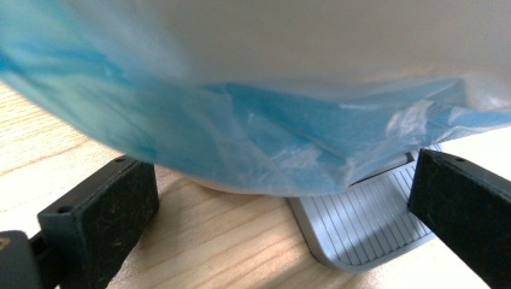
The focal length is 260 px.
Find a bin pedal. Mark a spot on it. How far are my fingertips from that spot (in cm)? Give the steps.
Where the fingertips would meet: at (277, 162), depth ≈ 11.4 cm
Bin pedal: at (366, 222), depth ≈ 8.6 cm
Forward = object depth - fingertip depth = 8.6 - 11.4 = -2.8 cm
Right of the fingertips ≈ 2.7 cm
Down from the fingertips ≈ 1.8 cm
Total distance = √(forward² + right² + down²) = √((-2.8)² + 2.7² + 1.8²) = 4.3 cm
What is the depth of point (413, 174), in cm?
9.6
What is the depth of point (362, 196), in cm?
9.0
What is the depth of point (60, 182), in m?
0.098
